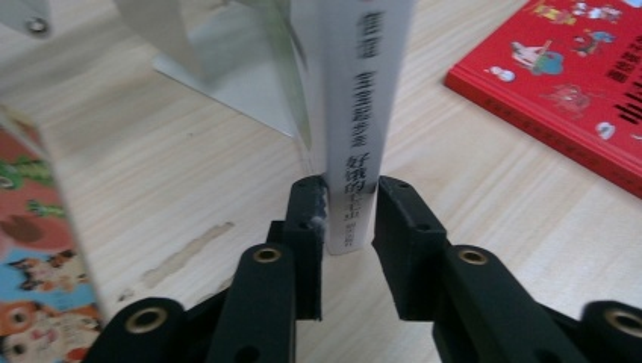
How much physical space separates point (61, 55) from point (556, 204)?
31.6cm

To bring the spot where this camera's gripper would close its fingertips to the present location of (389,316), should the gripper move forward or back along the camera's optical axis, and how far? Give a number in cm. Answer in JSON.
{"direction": "forward", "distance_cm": 2.0}

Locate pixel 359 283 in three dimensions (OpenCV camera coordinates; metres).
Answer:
(0.017, 0.044, 0.141)

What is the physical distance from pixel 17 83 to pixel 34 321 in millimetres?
178

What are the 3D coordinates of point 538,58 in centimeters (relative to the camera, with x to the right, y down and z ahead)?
(13.3, -7.6, 20.0)

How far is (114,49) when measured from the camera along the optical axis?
22.6 cm

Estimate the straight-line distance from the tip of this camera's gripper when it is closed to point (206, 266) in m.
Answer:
0.075

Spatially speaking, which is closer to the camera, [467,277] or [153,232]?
[467,277]

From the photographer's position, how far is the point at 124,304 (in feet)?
0.451

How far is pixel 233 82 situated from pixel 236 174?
6.9 centimetres

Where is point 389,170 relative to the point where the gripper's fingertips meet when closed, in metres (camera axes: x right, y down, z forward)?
(0.026, -0.014, 0.058)

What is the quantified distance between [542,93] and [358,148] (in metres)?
0.160

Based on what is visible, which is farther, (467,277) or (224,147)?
(224,147)

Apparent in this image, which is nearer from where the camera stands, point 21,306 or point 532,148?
point 21,306

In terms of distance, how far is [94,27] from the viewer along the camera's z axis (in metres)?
0.239

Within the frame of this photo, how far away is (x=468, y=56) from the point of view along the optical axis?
0.201 meters

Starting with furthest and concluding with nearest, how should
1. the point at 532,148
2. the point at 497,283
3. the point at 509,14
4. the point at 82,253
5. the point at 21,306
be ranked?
the point at 509,14, the point at 532,148, the point at 82,253, the point at 21,306, the point at 497,283

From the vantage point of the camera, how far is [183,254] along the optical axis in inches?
5.85

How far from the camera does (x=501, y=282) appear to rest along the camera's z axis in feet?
0.203

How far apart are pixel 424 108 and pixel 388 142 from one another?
36mm

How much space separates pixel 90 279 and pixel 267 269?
0.119 metres

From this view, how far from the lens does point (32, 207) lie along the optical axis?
14.2cm

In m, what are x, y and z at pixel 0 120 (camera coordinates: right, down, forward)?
(-0.161, -0.031, 0.164)

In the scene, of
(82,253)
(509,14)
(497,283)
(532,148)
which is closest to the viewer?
(497,283)

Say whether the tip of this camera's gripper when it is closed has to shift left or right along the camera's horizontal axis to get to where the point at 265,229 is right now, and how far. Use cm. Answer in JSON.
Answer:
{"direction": "left", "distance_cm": 3.6}

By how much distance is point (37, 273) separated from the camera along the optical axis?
0.122m

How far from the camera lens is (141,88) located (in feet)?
0.672
